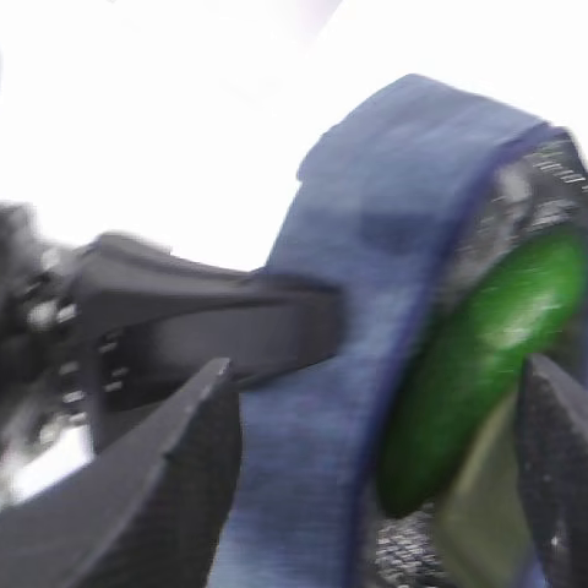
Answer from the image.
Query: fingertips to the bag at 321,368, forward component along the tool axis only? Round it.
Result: Roughly 4 cm.
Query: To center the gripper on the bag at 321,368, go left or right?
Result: Left.
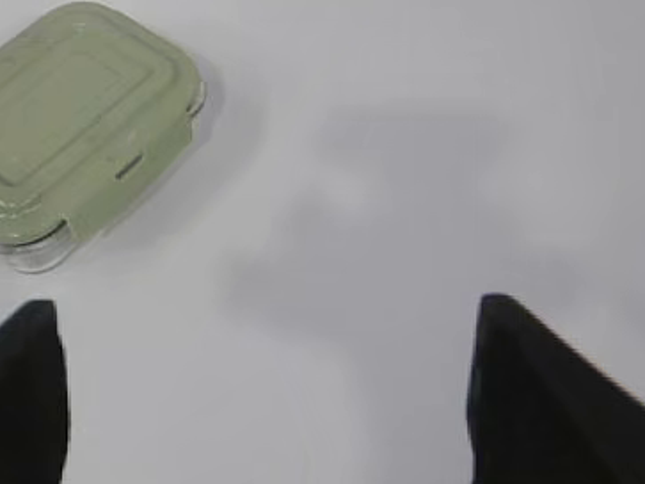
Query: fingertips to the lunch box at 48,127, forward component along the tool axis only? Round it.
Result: Roughly 29 cm.
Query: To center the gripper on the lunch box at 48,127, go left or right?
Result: Left.
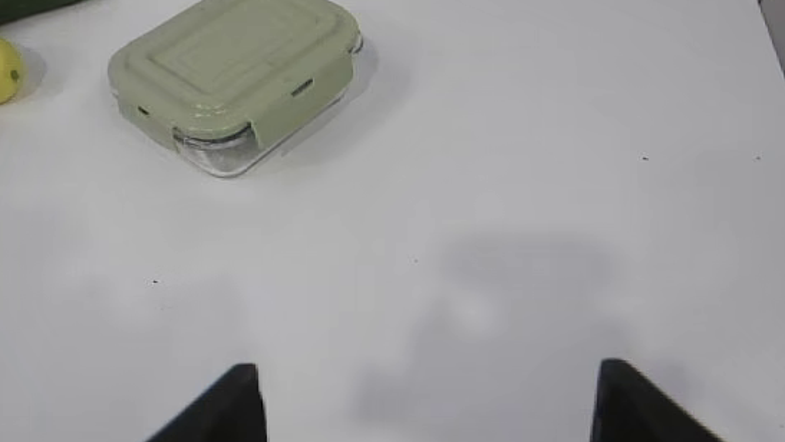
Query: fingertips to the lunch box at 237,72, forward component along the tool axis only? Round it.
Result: Roughly 32 cm.
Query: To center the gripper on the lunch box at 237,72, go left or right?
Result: Left.
